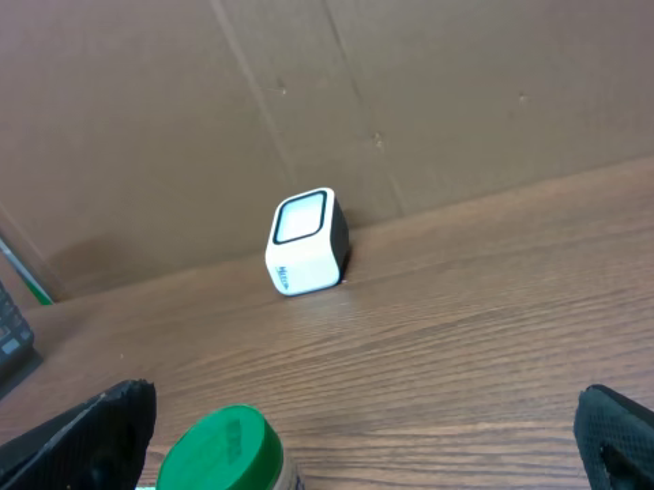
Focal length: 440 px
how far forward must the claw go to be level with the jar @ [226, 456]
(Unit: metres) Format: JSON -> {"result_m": 0.096}
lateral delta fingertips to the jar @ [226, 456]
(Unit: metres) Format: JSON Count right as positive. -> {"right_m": -0.076}
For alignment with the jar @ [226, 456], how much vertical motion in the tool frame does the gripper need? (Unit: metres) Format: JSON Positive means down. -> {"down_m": 0.133}
